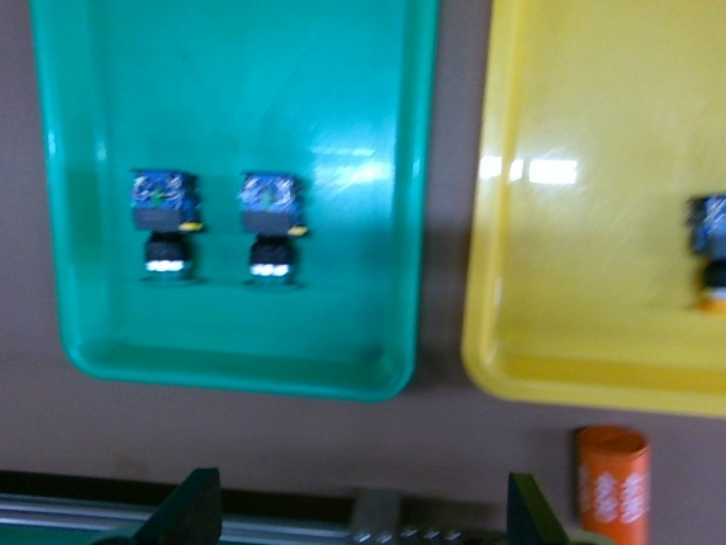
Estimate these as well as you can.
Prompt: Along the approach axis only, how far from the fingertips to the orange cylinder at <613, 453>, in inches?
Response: Along where the gripper points, the separation between its tips and the orange cylinder at <613, 453> is 6.4 inches.

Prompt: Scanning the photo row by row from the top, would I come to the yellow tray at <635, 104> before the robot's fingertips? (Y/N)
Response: Y.

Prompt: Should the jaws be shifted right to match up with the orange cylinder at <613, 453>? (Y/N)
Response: Y.

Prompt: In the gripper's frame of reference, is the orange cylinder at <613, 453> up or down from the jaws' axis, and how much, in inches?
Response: The up/down offset of the orange cylinder at <613, 453> from the tool axis, in the end effector's frame, is 2.4 inches down.

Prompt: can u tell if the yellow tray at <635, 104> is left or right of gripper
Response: From the hand's current position, the yellow tray at <635, 104> is to the right.

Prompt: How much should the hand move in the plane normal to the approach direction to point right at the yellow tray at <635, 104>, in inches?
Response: The in-plane displacement from the gripper axis to the yellow tray at <635, 104> amounts to 6.4 inches right and 6.7 inches up.

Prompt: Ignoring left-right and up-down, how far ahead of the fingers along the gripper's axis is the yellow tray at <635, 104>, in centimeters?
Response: Ignoring sideways offset, the yellow tray at <635, 104> is ahead of the fingertips along the gripper's pointing direction by 16.8 centimeters.

